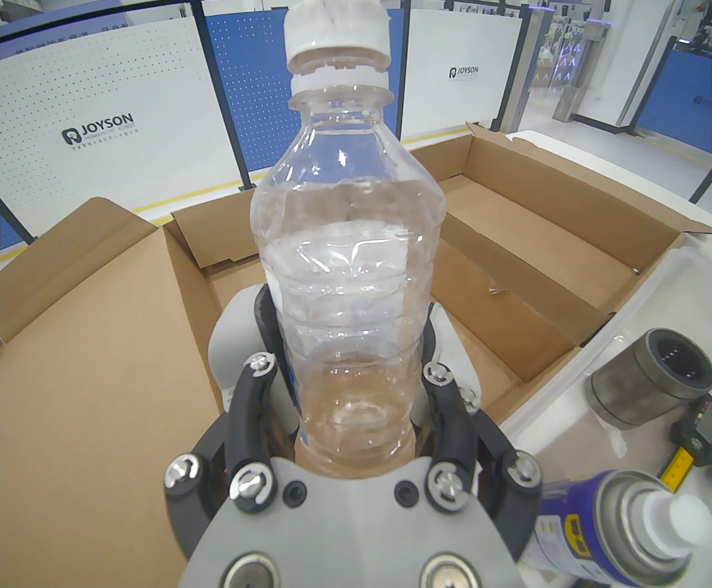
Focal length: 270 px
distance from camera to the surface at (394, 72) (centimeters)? 206.8
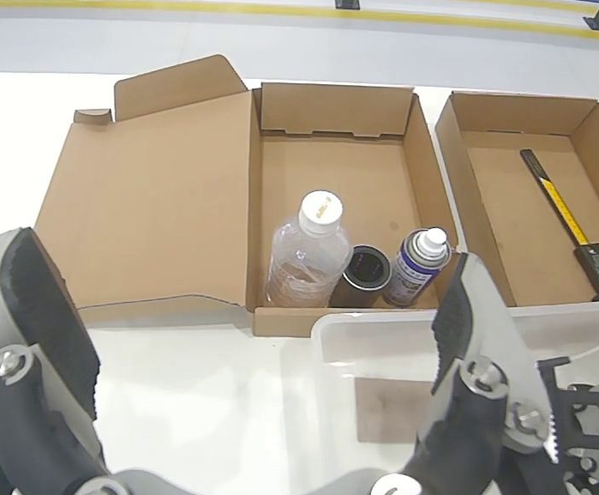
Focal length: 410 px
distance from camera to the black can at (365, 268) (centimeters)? 41.7
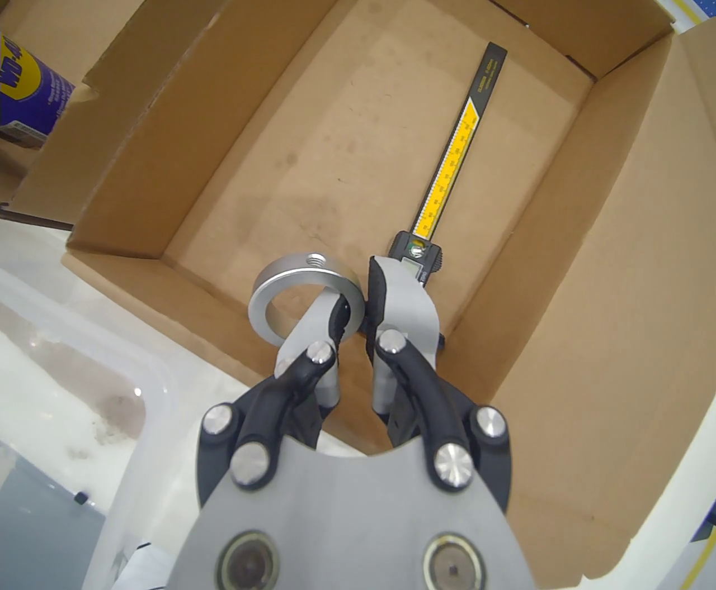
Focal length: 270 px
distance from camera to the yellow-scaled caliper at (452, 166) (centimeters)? 18.7
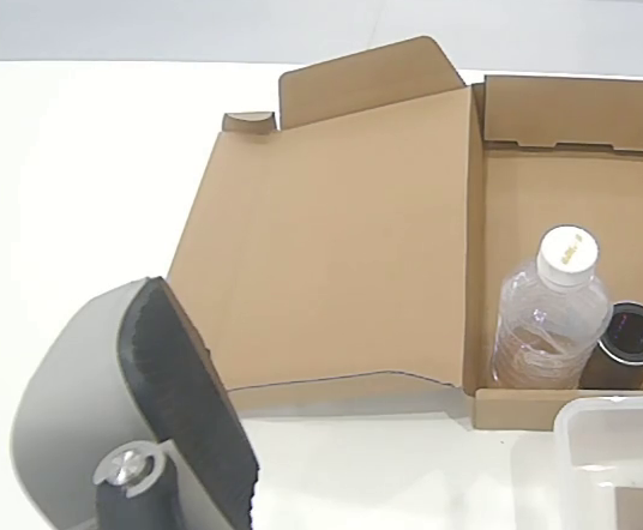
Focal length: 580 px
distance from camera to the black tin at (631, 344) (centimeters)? 36.3
